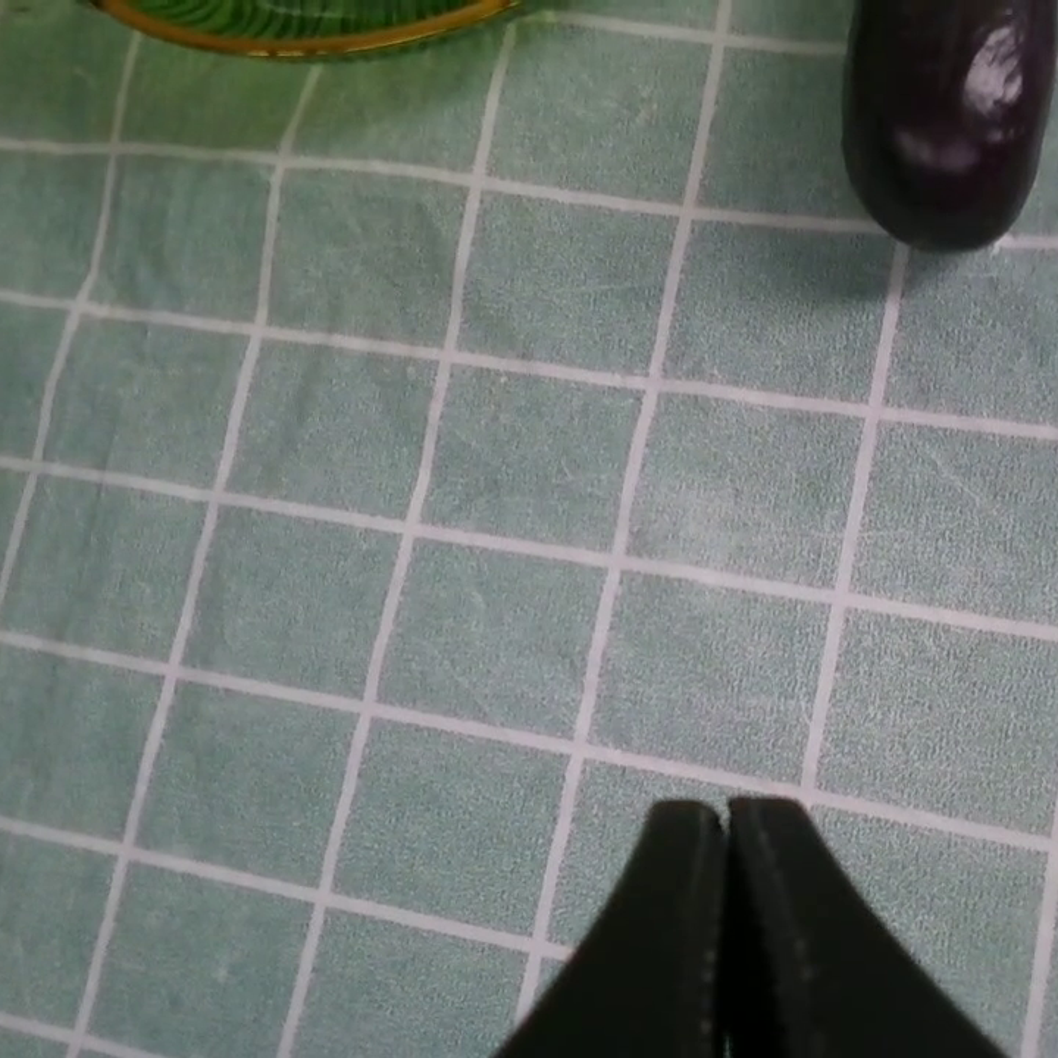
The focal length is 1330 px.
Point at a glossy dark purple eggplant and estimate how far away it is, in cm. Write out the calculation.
Location: (947, 118)
Edges: (842, 126), (1046, 126)
Span in the image = 1046 - 842 = 204 px
True span ≈ 3.9 cm
Distance = focal length * true span / span in the image = 1330 * 3.9 / 204 = 25.4 cm
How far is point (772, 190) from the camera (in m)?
0.290
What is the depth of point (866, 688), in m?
0.265
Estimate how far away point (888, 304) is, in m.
0.280
